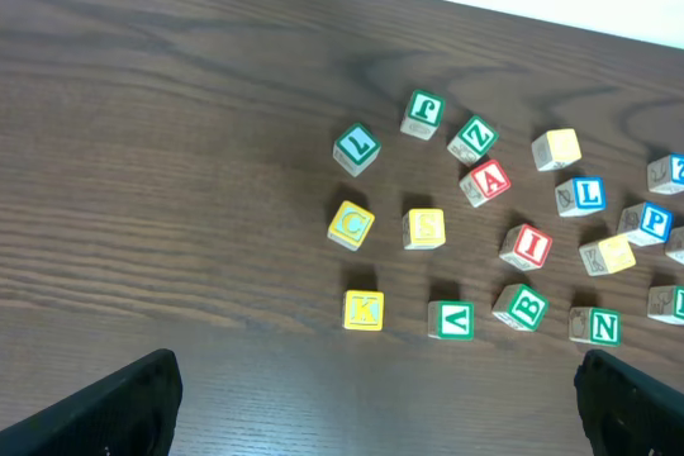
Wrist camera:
In the left-right direction, the yellowish cube near (424, 222) is displaced from the claw by 4.2 cm right.
Measured along the approach axis, the fingertips are short of the yellowish cube near (424, 222) by 24.7 cm.
